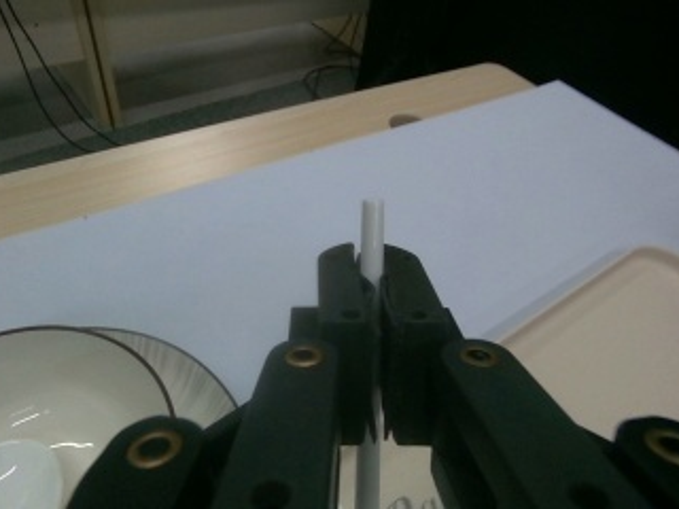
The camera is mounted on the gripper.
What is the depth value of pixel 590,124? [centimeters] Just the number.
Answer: 54.8
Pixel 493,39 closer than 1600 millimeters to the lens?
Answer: Yes.
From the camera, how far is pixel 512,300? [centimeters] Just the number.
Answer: 34.5
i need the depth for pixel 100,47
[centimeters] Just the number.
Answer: 125.4
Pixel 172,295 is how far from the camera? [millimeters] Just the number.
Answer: 295
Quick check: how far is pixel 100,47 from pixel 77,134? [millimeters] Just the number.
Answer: 291
